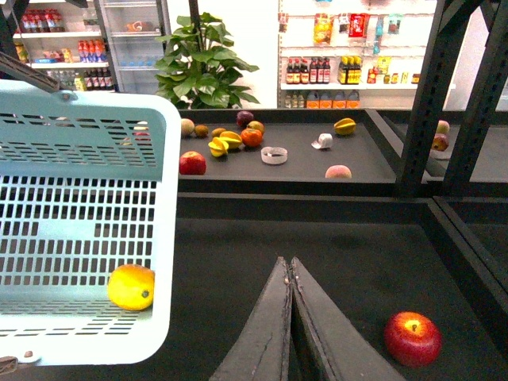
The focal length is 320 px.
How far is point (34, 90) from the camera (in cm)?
34.5
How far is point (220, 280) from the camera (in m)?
0.680
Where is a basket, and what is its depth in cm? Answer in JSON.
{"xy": [89, 160], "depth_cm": 49.5}
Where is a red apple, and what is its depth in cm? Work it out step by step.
Position in the image: (411, 336)
Endpoints: (394, 357), (430, 321)
Apparent size = √((430 − 394)² + (357 − 321)²) = 51 px
Actual size ≈ 8.3 cm
Distance from the camera = focal length × actual size ÷ apparent size = 320 × 8.3 ÷ 51 = 52.1 cm
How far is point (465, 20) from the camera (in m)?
0.610
